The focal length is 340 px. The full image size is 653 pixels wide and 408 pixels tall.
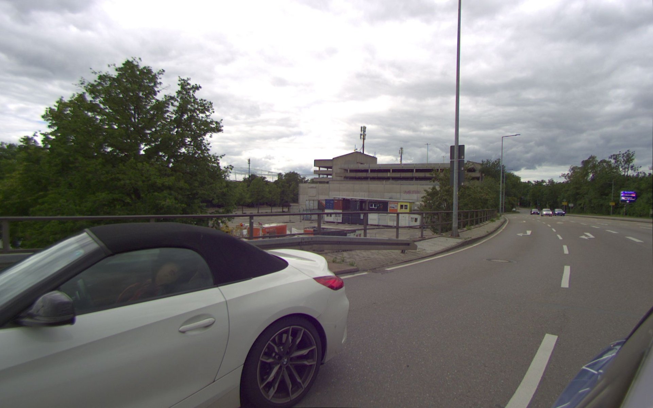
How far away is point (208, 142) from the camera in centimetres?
1743

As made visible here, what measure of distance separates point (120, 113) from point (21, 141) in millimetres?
9381

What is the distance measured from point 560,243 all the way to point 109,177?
19085 millimetres

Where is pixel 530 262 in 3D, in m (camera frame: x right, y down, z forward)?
(5.47, 1.58, 8.87)

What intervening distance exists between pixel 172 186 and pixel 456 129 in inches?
528

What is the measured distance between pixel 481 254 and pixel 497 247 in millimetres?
2485

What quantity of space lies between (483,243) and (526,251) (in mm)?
2003

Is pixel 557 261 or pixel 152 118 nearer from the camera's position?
pixel 557 261

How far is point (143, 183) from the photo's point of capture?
1462 cm

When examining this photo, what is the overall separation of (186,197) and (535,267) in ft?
51.9

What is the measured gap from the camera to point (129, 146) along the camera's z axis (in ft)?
50.1

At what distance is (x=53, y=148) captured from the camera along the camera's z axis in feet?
49.8

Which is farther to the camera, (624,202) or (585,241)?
(624,202)

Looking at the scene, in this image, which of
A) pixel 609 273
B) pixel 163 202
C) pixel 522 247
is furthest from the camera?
pixel 163 202

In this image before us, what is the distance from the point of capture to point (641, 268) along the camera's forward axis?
820 cm

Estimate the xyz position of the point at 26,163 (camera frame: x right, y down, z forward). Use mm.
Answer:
(-16501, -1955, 18855)

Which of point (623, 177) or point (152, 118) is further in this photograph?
point (623, 177)

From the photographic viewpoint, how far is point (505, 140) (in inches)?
1881

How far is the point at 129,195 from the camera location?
17073 millimetres

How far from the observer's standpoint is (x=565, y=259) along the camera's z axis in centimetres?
944

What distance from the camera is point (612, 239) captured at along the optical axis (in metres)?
15.2

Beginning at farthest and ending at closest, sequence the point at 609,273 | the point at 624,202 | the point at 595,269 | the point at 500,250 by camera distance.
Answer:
1. the point at 624,202
2. the point at 500,250
3. the point at 595,269
4. the point at 609,273

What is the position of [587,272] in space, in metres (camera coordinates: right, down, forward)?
(5.99, 1.57, 7.62)
